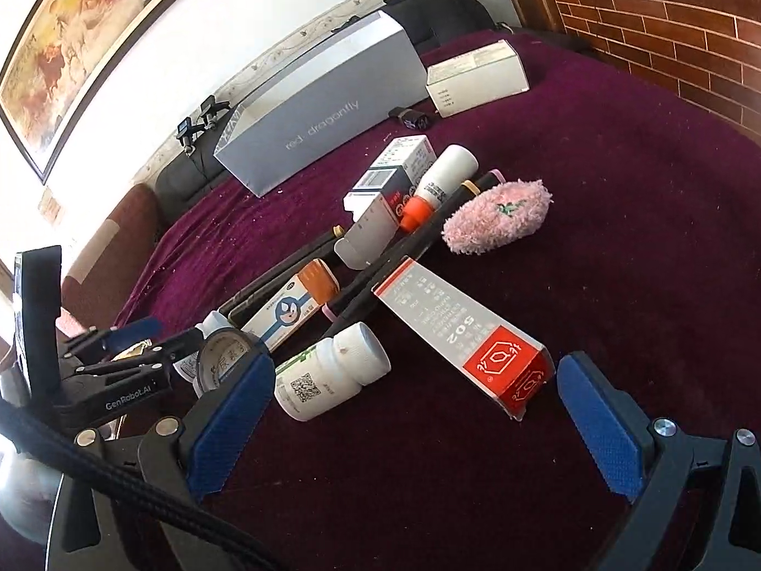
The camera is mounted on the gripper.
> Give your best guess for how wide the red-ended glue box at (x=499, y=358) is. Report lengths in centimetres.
2.6 cm.
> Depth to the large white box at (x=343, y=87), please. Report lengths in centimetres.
35.0 cm.
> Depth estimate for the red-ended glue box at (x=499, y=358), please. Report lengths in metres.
0.119 m.
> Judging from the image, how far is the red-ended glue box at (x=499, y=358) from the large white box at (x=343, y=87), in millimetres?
347 mm.
